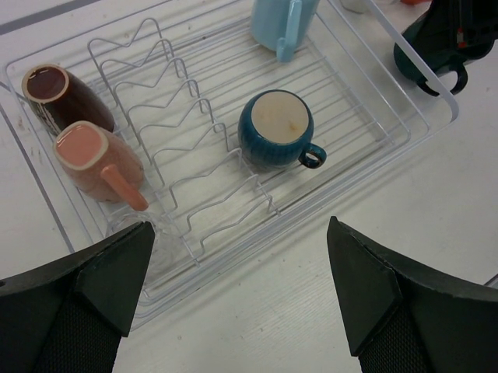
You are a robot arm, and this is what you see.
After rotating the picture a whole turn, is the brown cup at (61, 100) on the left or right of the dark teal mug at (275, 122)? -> Left.
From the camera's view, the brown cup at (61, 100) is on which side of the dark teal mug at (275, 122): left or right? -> Left.
